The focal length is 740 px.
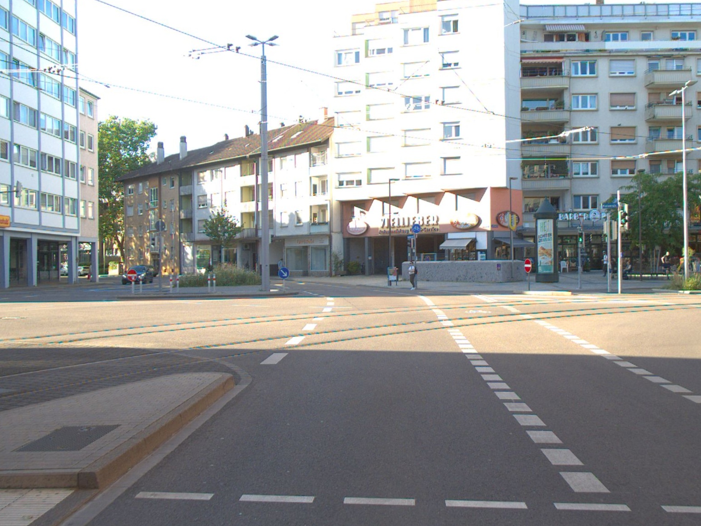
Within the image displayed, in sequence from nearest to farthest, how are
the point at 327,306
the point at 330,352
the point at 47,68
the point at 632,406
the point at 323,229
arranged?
1. the point at 632,406
2. the point at 330,352
3. the point at 47,68
4. the point at 327,306
5. the point at 323,229

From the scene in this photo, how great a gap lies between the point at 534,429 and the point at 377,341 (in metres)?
7.37

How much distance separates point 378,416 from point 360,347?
229 inches

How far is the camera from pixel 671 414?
745 centimetres

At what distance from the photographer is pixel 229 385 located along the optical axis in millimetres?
8921

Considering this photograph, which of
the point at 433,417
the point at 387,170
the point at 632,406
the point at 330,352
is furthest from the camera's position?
the point at 387,170

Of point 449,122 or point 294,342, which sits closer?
point 294,342

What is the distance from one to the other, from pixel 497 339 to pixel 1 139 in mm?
45218

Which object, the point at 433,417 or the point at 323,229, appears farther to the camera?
the point at 323,229

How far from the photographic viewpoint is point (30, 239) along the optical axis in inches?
2159

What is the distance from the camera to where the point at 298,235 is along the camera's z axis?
245ft

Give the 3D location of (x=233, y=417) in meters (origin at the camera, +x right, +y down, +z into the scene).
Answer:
(-1.13, 1.43, 7.23)

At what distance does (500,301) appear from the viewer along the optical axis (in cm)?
2604

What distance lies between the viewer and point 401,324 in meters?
17.5

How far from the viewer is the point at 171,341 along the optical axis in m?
14.6

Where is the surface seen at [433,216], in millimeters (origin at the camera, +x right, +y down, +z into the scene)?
(7222, -3845, 63406)

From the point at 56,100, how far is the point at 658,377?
56.6 metres

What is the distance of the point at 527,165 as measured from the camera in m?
67.7

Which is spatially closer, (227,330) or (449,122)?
(227,330)

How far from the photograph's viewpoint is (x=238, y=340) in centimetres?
1462

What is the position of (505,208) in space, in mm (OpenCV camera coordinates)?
(12801, -4247, 60145)

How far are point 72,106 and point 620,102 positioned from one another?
45.7 metres

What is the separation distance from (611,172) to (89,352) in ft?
185
